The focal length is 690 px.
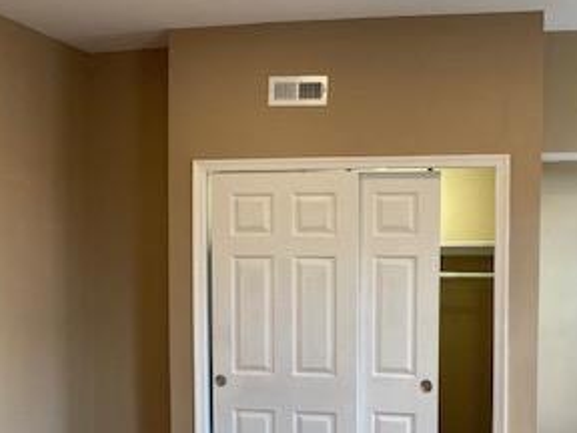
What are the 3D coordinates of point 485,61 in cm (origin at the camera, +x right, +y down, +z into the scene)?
(92, -71, 319)

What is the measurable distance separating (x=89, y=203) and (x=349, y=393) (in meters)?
1.88

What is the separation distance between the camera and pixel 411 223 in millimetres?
3315

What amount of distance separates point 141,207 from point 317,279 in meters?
1.21

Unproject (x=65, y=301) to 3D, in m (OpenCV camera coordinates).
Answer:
(-1.19, 0.48, 3.96)

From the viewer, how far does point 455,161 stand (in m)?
3.20

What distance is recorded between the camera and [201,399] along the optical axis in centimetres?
353

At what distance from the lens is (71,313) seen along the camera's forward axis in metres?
4.00

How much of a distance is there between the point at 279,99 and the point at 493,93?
3.38ft

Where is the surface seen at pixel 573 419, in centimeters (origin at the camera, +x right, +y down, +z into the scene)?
(159, 113, 355)

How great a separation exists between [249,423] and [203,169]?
1.30m

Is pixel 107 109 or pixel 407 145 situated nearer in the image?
pixel 407 145

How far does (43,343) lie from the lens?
3782 mm

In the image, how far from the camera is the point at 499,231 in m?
3.10

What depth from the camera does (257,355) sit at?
3483 mm

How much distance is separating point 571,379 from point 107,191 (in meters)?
2.82

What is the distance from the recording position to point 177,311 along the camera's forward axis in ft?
11.8

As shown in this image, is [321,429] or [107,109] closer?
[321,429]

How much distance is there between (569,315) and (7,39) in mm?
3150

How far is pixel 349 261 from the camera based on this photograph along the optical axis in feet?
11.0

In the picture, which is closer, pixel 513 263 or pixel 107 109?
pixel 513 263
